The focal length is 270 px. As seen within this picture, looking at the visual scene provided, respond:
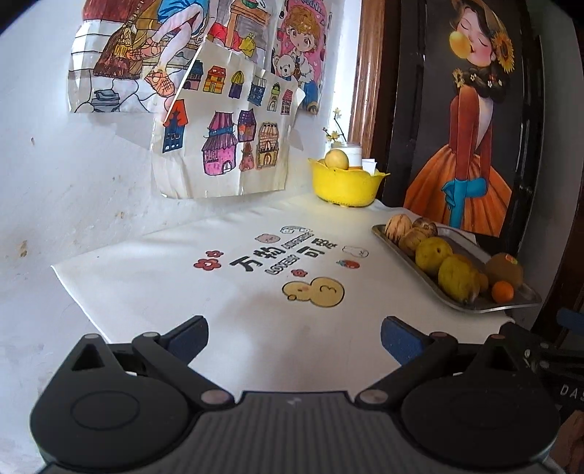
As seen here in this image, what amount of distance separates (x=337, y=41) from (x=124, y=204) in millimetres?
754

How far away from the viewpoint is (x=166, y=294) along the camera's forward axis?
23.3 centimetres

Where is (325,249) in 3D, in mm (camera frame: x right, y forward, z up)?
(44, 390, 4)

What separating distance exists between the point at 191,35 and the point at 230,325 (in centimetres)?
40.2

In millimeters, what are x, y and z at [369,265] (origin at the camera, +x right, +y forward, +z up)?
(101, 357, -18)

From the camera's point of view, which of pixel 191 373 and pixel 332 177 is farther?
pixel 332 177

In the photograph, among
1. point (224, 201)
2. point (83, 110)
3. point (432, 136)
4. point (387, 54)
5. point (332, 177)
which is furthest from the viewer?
point (432, 136)

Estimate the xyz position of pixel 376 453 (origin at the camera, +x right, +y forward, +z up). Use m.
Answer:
(0.015, 0.038, -0.037)

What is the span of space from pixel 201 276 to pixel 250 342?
11.1cm

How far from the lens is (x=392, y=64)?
2.488ft

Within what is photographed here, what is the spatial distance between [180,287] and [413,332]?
21.6cm

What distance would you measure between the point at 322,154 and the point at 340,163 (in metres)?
0.199

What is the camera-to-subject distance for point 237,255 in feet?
1.104

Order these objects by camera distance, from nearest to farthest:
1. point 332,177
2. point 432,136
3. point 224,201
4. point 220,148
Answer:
1. point 220,148
2. point 224,201
3. point 332,177
4. point 432,136

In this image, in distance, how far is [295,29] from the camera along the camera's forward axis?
1.560 feet

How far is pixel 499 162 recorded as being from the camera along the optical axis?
2.985ft

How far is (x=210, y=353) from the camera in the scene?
0.178 m

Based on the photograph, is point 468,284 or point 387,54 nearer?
point 468,284

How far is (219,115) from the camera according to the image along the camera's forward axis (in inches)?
15.61

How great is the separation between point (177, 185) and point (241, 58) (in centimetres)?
25.3

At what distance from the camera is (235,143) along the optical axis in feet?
1.480

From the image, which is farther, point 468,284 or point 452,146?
point 452,146

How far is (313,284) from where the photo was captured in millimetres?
291
